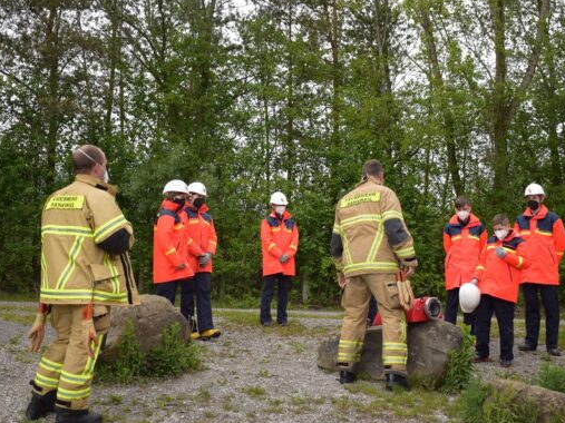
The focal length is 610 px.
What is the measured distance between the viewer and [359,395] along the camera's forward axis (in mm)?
6188

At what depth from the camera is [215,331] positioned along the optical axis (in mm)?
9342

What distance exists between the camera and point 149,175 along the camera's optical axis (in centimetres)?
1785

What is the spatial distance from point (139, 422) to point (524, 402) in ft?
10.3

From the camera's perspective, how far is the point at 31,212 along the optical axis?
63.5 feet

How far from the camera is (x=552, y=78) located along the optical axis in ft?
67.5

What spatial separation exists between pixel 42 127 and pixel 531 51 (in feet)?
54.2

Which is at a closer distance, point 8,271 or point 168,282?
point 168,282

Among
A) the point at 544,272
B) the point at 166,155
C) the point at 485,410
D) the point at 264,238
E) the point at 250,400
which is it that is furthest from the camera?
the point at 166,155

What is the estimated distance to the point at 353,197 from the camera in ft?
21.7

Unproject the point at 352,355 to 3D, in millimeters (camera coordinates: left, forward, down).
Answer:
(-765, 6612, 1570)

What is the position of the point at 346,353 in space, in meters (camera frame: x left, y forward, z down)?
(-0.69, 6.61, 1.54)

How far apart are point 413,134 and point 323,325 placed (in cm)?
896

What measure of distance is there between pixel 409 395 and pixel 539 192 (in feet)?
12.9

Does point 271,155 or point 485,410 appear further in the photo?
point 271,155

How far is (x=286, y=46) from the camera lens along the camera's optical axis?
22.0 m

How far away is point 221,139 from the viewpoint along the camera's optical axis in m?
21.6

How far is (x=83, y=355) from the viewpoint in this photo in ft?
16.4

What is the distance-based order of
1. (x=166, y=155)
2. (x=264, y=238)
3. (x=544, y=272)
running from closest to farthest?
(x=544, y=272) → (x=264, y=238) → (x=166, y=155)

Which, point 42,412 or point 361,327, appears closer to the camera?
point 42,412

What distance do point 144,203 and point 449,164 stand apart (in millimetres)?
10370

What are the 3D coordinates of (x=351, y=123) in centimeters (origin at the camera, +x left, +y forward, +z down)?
(-230, 2016, -295)

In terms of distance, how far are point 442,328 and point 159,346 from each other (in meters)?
3.15
